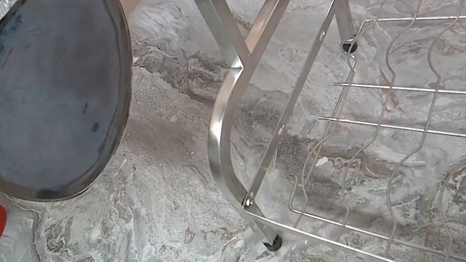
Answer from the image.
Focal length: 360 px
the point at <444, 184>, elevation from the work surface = 0.000 meters
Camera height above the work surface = 0.315 meters
